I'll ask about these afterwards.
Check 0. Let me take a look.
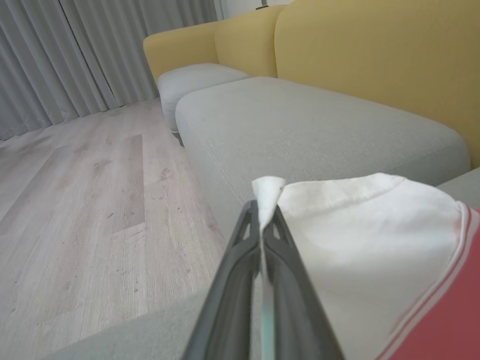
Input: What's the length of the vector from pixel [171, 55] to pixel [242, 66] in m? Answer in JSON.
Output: {"answer_m": 1.00}
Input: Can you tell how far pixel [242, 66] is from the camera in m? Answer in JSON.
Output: {"answer_m": 1.79}
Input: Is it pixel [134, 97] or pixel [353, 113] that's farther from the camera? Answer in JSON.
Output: {"answer": "pixel [134, 97]"}
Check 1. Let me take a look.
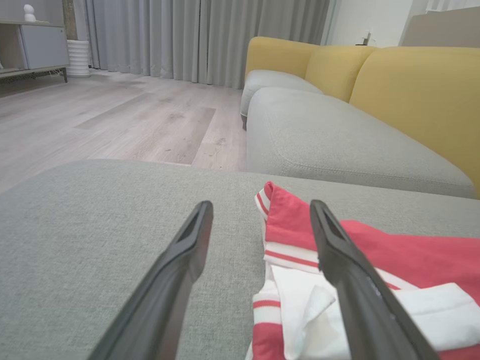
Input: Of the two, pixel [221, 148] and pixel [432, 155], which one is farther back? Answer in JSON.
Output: {"answer": "pixel [221, 148]"}
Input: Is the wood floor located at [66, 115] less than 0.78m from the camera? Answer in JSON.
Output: {"answer": false}
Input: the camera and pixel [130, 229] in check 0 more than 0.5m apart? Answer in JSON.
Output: {"answer": true}
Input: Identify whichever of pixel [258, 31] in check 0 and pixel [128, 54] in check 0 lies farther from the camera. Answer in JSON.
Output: {"answer": "pixel [128, 54] in check 0"}
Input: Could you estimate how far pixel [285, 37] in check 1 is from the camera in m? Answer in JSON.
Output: {"answer_m": 3.20}
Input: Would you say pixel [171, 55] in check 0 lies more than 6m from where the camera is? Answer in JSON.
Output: {"answer": false}
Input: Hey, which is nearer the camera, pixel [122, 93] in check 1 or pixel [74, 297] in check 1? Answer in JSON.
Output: {"answer": "pixel [74, 297] in check 1"}
